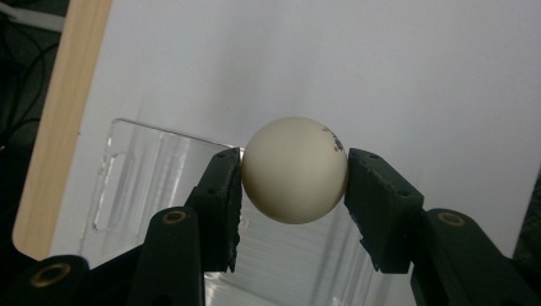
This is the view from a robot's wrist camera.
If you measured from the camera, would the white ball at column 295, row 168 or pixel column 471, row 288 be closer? pixel column 471, row 288
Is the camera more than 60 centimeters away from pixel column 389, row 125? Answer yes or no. no
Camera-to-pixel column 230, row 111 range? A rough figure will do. approx. 32 centimeters
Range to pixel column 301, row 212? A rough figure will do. approx. 8 centimeters
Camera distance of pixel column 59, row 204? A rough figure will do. approx. 39 centimeters
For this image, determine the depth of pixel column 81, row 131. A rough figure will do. approx. 38 centimeters
